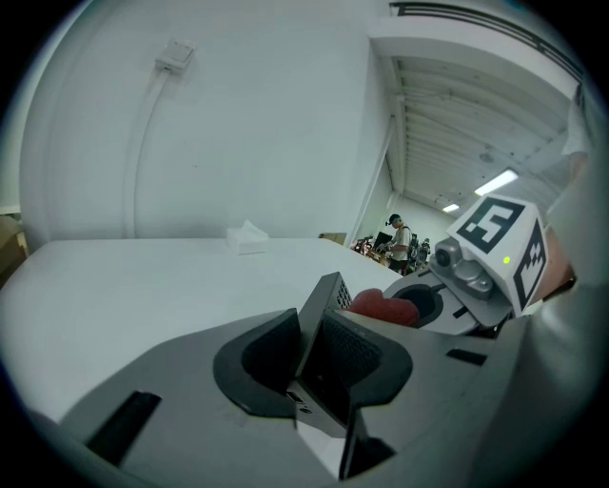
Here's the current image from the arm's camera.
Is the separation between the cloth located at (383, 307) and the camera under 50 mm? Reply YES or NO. NO.
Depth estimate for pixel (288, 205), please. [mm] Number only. 752
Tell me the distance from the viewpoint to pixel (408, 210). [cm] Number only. 427.1
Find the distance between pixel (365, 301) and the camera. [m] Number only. 0.113
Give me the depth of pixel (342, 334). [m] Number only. 0.084
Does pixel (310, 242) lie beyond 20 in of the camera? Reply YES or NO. YES.
